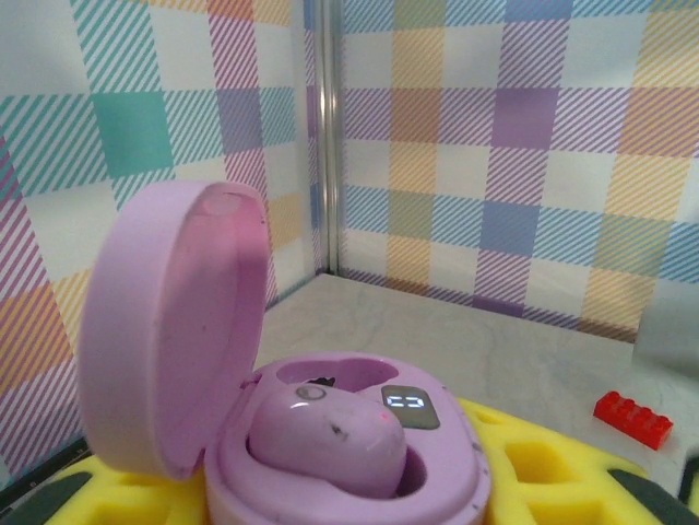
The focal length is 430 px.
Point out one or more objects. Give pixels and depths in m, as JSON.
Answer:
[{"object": "red block", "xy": [634, 419], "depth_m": 0.445}, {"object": "lilac charging case", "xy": [453, 470], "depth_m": 0.058}]

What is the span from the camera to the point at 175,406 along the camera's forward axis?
2.71 inches

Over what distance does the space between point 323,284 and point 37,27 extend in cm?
54.3

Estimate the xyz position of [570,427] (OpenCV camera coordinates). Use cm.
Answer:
(24.7, 17.7, 46.2)

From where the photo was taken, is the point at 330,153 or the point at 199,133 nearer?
the point at 199,133

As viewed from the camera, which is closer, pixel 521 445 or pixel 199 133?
pixel 521 445

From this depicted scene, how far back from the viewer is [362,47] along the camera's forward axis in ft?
2.412

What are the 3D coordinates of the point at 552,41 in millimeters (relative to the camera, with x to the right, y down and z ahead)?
(296, -315, 601)

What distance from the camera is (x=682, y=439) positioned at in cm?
44.6

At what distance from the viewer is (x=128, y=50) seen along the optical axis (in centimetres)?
45.9

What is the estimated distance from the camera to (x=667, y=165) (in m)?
0.585

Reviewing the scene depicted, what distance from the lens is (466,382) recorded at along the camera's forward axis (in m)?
0.535

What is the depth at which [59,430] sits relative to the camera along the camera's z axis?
0.462 metres

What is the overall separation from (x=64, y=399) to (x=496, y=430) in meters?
0.522

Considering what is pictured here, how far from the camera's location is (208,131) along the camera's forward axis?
57.7 centimetres

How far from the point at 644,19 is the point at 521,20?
15.0 cm

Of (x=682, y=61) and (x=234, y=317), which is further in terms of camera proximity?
(x=682, y=61)

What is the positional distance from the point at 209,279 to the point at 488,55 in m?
0.694
